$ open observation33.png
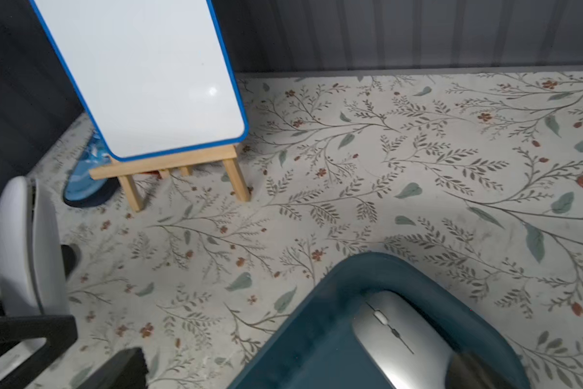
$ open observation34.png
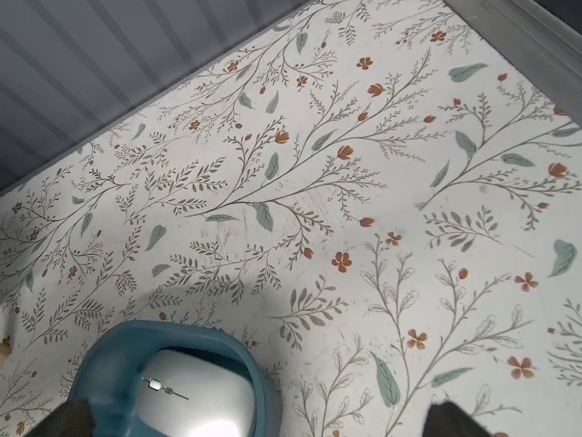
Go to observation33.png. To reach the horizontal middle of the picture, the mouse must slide left.
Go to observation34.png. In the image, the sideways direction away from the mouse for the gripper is right.
